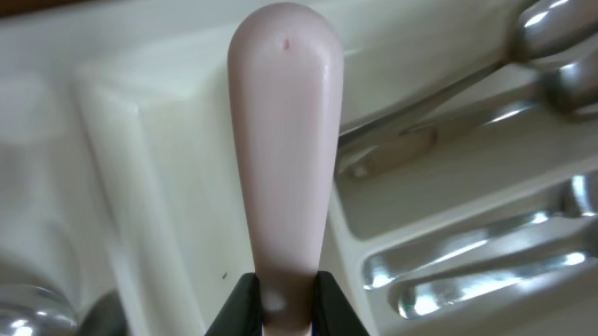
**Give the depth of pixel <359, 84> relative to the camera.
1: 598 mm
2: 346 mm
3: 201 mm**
3

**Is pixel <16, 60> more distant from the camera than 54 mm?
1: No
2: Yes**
2

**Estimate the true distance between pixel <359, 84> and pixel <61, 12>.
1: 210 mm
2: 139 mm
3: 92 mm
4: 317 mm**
2

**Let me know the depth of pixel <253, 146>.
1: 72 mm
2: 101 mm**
1

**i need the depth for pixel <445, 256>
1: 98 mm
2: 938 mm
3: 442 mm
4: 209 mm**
4

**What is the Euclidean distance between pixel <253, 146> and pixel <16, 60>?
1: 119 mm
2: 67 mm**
1

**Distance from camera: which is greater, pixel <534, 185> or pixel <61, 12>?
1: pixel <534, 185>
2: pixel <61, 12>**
1

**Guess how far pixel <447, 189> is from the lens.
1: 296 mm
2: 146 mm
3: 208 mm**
3

